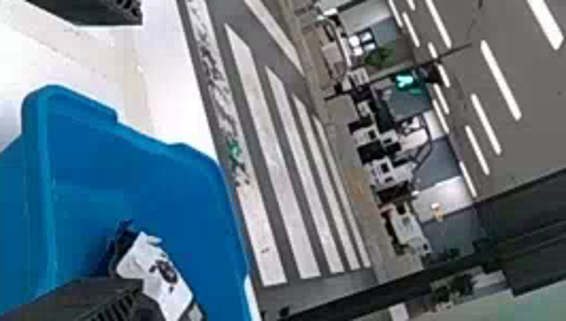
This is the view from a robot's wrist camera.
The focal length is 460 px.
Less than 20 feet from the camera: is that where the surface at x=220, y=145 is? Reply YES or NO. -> YES
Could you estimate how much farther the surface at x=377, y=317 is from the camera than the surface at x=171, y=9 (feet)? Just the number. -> 15.3
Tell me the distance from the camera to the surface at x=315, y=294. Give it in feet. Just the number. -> 11.7
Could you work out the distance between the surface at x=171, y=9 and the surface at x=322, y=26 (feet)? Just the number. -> 23.5
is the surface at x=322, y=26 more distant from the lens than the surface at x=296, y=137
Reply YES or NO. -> YES
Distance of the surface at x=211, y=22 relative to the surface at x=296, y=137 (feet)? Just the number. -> 5.7
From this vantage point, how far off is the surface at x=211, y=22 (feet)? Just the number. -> 11.9
